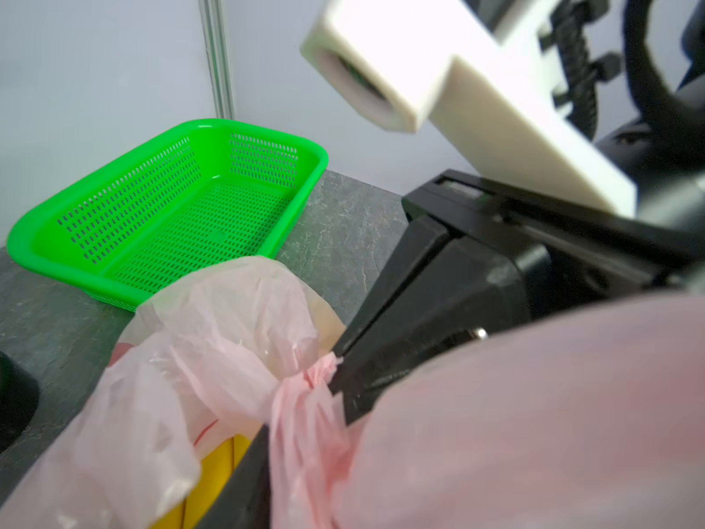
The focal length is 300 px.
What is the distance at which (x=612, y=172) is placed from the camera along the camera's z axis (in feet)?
0.246

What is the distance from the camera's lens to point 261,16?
58.9cm

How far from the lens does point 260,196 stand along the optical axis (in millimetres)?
550

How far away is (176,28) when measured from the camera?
553mm

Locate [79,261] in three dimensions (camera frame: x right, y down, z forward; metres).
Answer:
(-0.341, -0.004, 0.349)

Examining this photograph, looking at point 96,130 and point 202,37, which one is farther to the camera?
point 202,37

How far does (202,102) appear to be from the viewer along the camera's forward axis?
67.2 cm

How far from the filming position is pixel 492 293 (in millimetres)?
77

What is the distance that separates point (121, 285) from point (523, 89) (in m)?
0.329

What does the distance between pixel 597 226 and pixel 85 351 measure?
44.1 centimetres

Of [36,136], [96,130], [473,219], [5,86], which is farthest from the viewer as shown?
[96,130]

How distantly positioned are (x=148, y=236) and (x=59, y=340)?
173 millimetres

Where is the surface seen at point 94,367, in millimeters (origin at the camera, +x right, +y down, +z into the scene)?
(-278, 104, 304)

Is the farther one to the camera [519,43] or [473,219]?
[473,219]

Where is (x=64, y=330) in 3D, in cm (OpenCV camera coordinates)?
(-33.6, 7.2, 32.5)

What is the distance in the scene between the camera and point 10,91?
0.368 metres

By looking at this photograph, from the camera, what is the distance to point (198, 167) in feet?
1.721

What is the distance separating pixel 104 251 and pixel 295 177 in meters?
0.314

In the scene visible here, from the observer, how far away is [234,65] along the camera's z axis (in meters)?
0.663

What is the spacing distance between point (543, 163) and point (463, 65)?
0.113 feet

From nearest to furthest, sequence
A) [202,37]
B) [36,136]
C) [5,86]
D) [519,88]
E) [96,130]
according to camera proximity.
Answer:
[519,88] < [5,86] < [36,136] < [96,130] < [202,37]

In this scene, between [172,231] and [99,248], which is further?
[172,231]

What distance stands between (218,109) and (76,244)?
50.0 cm
